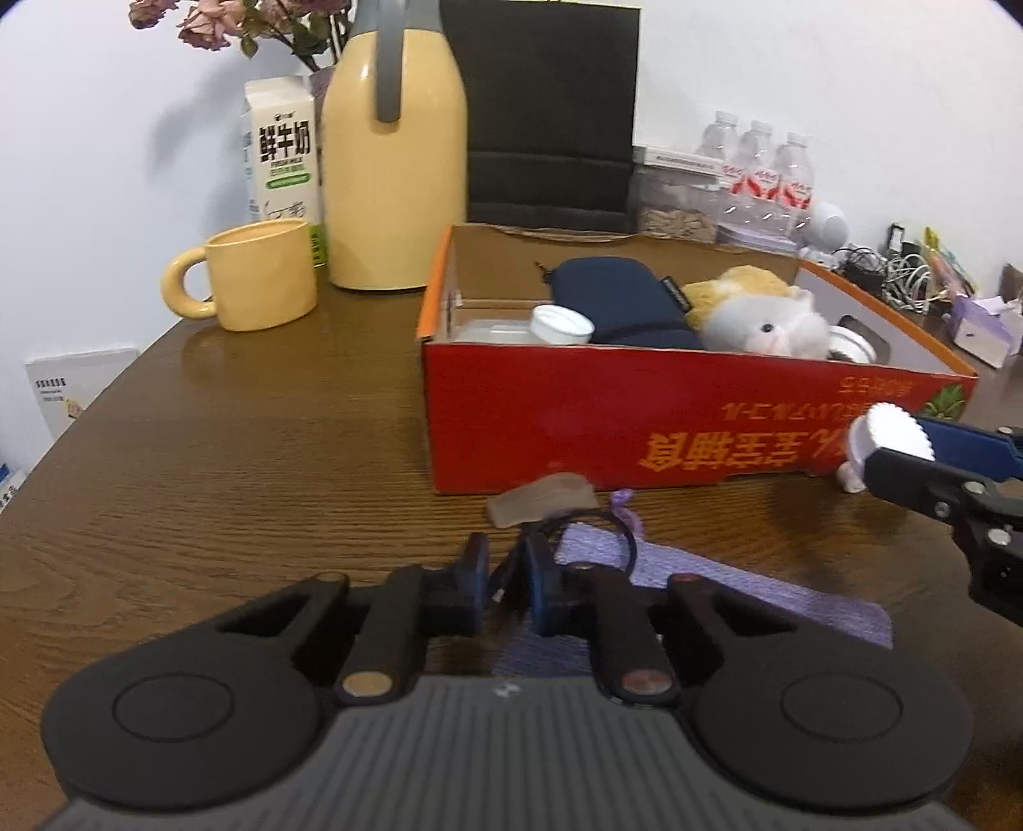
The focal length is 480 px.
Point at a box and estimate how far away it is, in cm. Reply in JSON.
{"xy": [623, 417], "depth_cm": 17.7}
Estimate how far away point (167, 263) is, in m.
0.604
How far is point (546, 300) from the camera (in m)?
0.382
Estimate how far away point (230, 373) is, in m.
0.287
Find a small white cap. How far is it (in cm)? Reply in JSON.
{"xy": [555, 324], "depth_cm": 21.6}
